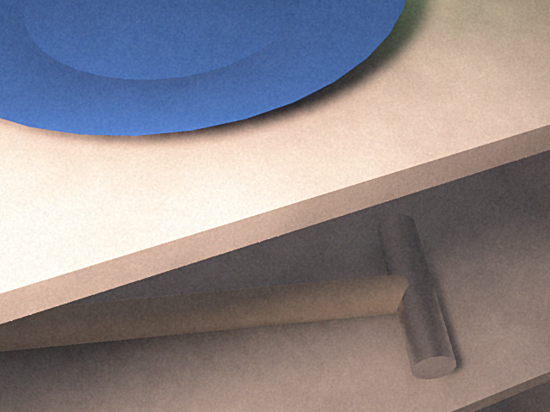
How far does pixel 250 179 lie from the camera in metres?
0.242

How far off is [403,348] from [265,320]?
88mm

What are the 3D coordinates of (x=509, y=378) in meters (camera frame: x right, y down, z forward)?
(0.142, 0.104, 0.434)

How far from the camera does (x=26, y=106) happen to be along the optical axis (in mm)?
248

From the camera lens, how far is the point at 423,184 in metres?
0.254

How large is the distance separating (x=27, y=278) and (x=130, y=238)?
0.032 metres

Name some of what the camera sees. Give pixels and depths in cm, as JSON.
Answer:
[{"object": "hammer", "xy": [254, 310], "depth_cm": 44.6}]

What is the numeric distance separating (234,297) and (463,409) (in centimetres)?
15.3

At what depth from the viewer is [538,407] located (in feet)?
1.997

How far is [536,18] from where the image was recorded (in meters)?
0.301

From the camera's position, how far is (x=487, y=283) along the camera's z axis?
1.580ft

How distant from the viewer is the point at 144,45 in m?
0.288

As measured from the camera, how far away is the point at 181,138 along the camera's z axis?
25.7cm

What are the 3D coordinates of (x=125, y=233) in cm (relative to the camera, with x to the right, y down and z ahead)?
(-4.7, 0.9, 22.8)
